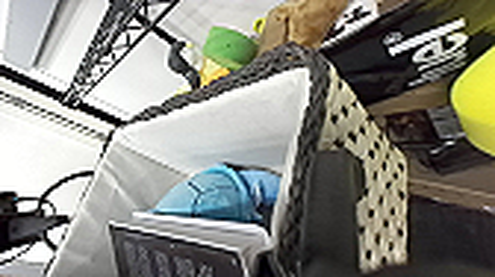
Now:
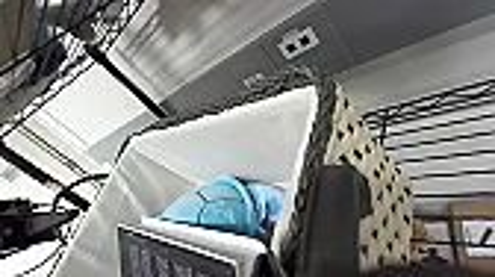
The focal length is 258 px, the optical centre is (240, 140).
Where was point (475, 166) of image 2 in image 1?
out of view
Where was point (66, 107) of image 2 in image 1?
out of view
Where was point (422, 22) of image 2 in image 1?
out of view
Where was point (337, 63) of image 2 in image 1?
out of view
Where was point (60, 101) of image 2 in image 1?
out of view
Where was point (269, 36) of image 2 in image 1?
out of view
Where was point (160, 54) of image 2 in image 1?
out of view
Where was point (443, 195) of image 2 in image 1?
out of view
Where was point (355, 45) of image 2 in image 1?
out of view
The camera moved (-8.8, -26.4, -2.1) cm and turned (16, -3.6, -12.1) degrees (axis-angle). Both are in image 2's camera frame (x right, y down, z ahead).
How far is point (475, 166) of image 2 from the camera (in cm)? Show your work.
In image 1: out of view, so can't triangulate
Depth ≈ 52.4 cm
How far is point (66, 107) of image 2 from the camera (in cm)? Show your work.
In image 1: out of view, so can't triangulate
Depth ≈ 115.2 cm
